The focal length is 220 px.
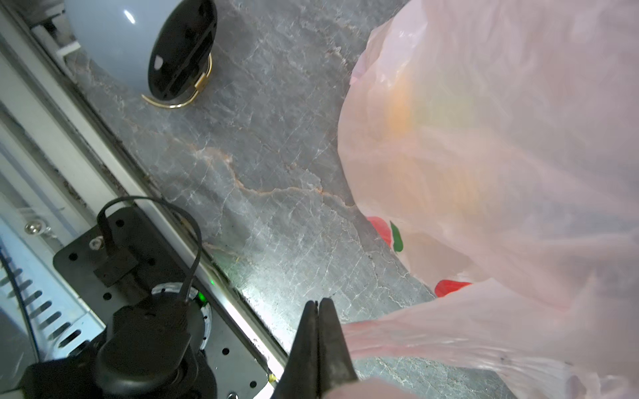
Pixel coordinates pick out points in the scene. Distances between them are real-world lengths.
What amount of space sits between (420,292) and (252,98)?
0.902 ft

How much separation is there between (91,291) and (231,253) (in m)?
0.108

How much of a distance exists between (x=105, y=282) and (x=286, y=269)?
146 mm

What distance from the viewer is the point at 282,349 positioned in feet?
0.748

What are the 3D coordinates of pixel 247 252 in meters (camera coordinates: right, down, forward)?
(-0.071, 0.059, 0.222)

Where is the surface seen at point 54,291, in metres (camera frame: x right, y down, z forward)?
(-0.216, 0.079, 0.183)

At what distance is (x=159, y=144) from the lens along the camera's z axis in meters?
0.209

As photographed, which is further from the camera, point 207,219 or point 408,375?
point 408,375

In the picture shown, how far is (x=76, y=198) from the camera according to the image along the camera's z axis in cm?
19.0

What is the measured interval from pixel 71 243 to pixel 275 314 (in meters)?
0.180

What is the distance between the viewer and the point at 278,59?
9.31 inches

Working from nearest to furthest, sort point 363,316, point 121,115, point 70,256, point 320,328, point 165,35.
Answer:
1. point 320,328
2. point 165,35
3. point 70,256
4. point 121,115
5. point 363,316

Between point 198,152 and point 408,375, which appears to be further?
point 408,375

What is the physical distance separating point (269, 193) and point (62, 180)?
0.172m

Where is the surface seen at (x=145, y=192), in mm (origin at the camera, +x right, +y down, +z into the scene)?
(-158, 3, 204)

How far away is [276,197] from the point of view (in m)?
0.231

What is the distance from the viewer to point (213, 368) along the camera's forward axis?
0.201 metres

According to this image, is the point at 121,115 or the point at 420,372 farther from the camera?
the point at 420,372

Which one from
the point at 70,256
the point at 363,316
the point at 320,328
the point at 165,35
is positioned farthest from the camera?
the point at 363,316

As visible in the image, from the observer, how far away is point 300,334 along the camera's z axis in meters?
0.070

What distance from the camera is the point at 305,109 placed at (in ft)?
0.790

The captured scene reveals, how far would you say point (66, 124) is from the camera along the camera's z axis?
0.193 m

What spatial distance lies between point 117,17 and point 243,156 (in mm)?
122
